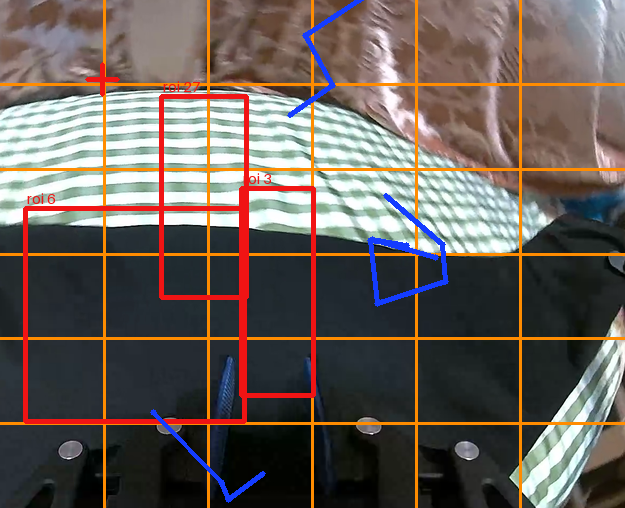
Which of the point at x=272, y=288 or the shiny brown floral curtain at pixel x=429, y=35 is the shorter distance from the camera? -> the point at x=272, y=288
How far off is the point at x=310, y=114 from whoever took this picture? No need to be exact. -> 419 millimetres
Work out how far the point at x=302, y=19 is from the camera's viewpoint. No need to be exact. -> 361 millimetres
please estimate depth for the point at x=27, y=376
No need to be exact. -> 94 millimetres
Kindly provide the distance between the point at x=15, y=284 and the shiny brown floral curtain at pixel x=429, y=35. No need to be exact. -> 524 millimetres
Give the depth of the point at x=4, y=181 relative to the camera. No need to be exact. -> 181 millimetres
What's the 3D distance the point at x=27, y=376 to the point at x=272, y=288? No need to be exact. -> 130 millimetres
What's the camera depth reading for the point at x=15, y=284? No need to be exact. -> 111 millimetres
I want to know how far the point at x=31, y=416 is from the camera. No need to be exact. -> 85 millimetres
